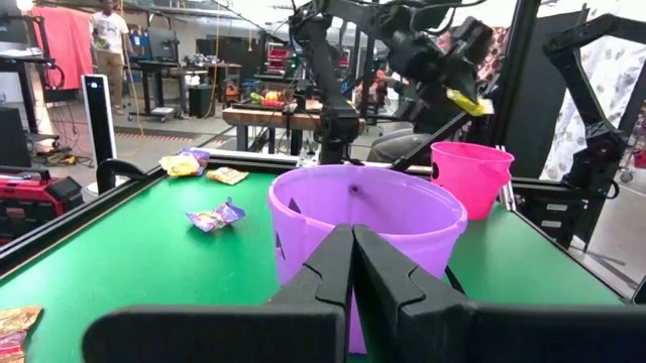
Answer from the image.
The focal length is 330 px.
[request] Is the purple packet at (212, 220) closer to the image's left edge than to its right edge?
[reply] yes
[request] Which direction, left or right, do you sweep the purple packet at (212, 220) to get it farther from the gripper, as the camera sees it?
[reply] left
